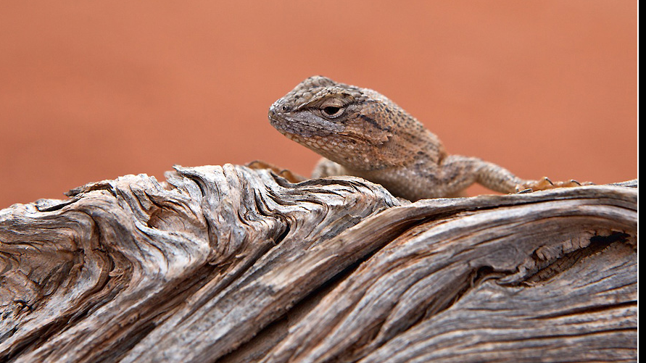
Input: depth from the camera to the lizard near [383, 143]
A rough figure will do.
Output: About 4 inches from the camera.
